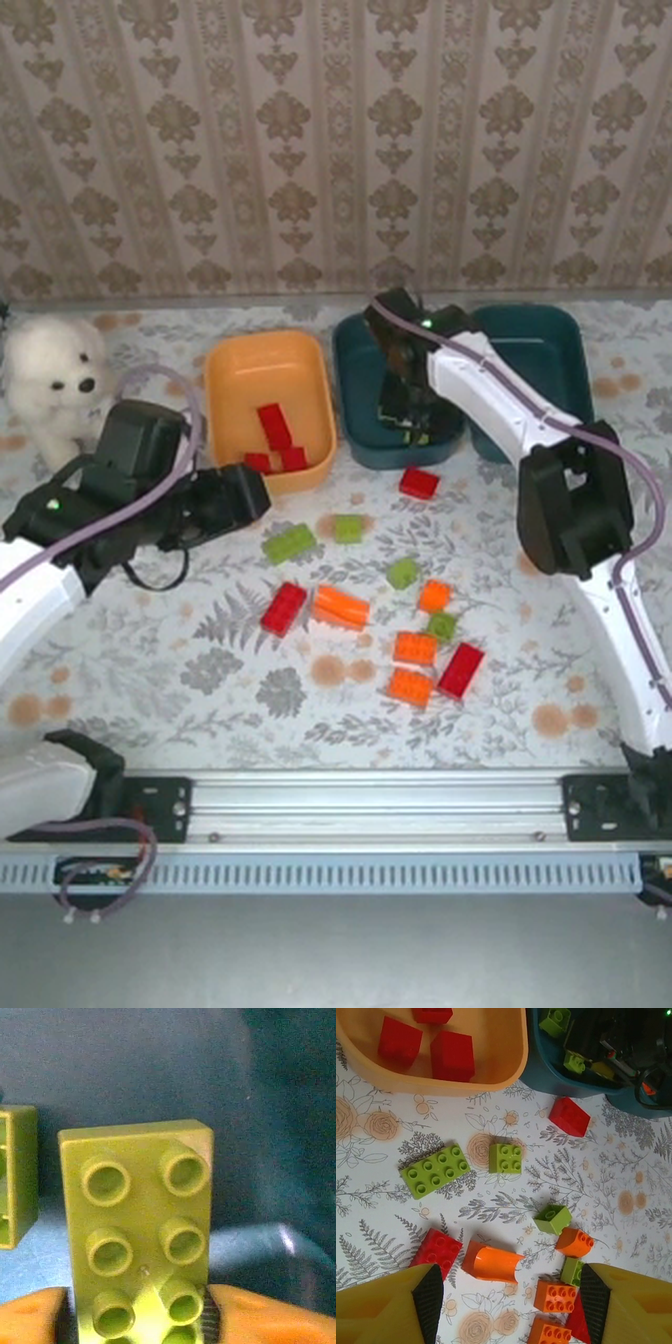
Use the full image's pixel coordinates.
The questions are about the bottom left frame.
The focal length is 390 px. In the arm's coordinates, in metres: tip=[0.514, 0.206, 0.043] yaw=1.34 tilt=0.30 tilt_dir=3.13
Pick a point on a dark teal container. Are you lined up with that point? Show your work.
Dark teal container: pixel (110, 1017)
Where the gripper would land: (137, 1304)
Offset right in the picture ≈ -0.007 m
Offset up in the picture ≈ 0.070 m
Picture right, in the arm's axes = (cos(yaw), sin(yaw)) = (cos(1.34), sin(1.34)) = (0.229, 0.973)
Picture up, in the arm's axes = (-sin(yaw), cos(yaw)) = (-0.973, 0.229)
Move = offset right × picture right + offset up × picture up = -0.007 × (0.229, 0.973) + 0.070 × (-0.973, 0.229) = (-0.070, 0.009) m
Goal = tip + move = (0.514, 0.206) + (-0.070, 0.009) = (0.444, 0.215) m
Distance to move = √((-0.070)² + 0.009²) = 0.071 m
Lined up (within 0.02 m)? 0.071 ≥ 0.02, so no
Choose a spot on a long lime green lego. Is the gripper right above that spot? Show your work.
Long lime green lego: pixel (135, 1206)
Where the gripper would land: (137, 1304)
Offset right in the picture ≈ 0.000 m
Offset up in the picture ≈ 0.025 m
Picture right, in the arm's axes = (cos(yaw), sin(yaw)) = (cos(1.34), sin(1.34)) = (0.229, 0.973)
Picture up, in the arm's axes = (-sin(yaw), cos(yaw)) = (-0.973, 0.229)
Move = offset right × picture right + offset up × picture up = 0.000 × (0.229, 0.973) + 0.025 × (-0.973, 0.229) = (-0.024, 0.006) m
Goal = tip + move = (0.514, 0.206) + (-0.024, 0.006) = (0.490, 0.212) m
Distance to move = √((-0.024)² + 0.006²) = 0.025 m
Lined up (within 0.02 m)? 0.025 ≥ 0.02, so no
